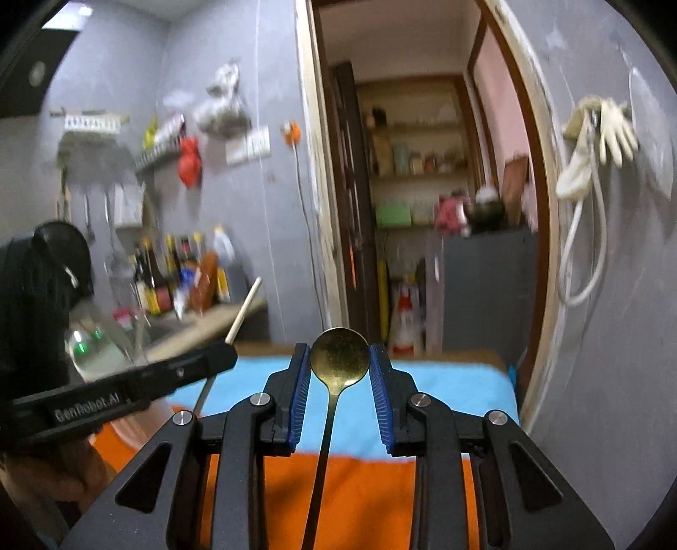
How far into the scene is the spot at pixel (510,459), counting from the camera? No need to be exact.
About 0.04 metres
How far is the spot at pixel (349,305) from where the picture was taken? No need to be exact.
About 0.86 metres
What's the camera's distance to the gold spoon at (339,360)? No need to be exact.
About 0.12 metres
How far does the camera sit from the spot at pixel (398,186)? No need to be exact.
About 1.90 metres
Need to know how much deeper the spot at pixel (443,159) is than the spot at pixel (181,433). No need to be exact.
About 1.66 metres
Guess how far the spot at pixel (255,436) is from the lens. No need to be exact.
About 0.06 metres
